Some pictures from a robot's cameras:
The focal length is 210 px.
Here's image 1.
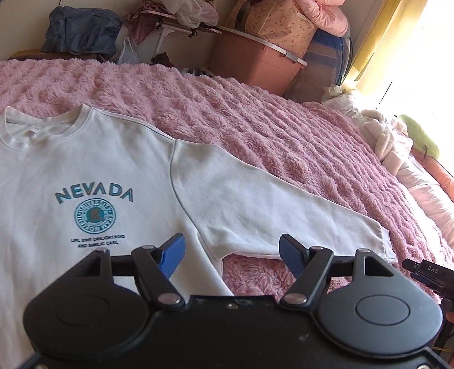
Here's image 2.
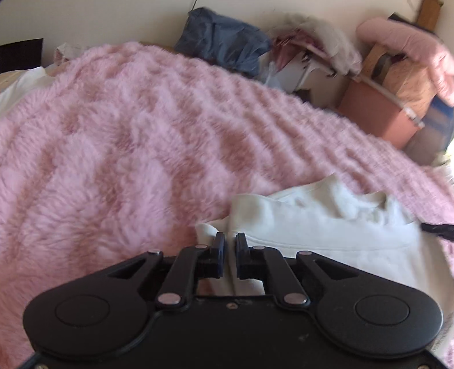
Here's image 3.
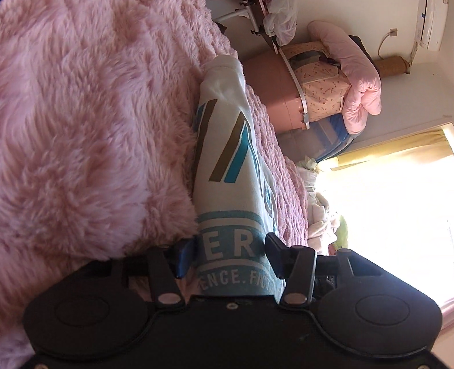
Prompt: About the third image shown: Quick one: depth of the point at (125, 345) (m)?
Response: 0.037

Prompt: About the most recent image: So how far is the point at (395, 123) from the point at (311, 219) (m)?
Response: 1.201

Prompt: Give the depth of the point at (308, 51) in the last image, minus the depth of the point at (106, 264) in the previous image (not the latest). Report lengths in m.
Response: 1.038

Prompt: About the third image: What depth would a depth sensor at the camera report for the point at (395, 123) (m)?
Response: 1.391

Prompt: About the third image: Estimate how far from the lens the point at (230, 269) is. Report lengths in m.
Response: 0.118

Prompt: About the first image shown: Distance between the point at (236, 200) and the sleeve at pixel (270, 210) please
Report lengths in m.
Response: 0.053

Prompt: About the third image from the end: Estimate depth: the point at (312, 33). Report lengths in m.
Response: 1.044

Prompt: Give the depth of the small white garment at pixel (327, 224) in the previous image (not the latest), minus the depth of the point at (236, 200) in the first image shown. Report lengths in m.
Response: -0.067

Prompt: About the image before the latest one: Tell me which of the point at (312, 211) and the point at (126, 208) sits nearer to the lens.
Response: point at (126, 208)

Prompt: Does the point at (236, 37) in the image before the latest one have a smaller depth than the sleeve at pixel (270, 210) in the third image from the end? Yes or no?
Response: No.

